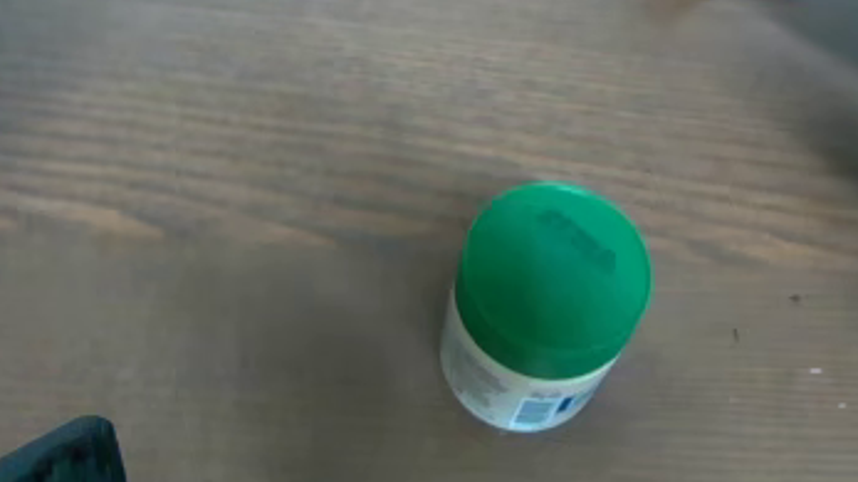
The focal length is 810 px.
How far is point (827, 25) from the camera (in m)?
0.495
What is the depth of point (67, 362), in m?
0.312
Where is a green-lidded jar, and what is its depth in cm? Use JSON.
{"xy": [550, 300], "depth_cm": 26.5}
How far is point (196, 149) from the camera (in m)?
0.378
